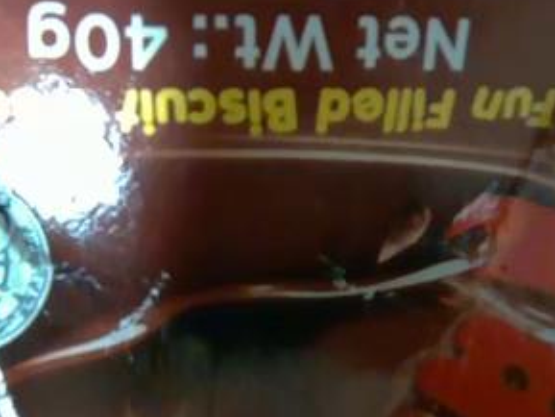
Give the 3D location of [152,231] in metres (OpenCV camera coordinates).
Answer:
(-0.011, 0.002, 0.053)

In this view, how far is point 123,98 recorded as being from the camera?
49 millimetres

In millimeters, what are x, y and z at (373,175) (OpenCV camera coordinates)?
(8, -3, 51)

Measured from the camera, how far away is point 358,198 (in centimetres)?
5.2

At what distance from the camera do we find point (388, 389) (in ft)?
0.186

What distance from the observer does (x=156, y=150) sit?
0.165 ft

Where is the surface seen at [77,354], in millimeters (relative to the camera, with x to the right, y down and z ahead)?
(-18, 13, 56)

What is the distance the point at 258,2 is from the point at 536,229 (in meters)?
0.030

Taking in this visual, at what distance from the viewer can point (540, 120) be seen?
50 millimetres

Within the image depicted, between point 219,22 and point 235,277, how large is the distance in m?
0.021

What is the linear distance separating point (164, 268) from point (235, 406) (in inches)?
0.57

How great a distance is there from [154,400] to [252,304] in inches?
0.51

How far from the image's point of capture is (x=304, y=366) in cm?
5.6

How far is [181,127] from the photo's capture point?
50 millimetres

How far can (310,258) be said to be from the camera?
5.3cm

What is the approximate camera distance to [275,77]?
48 millimetres
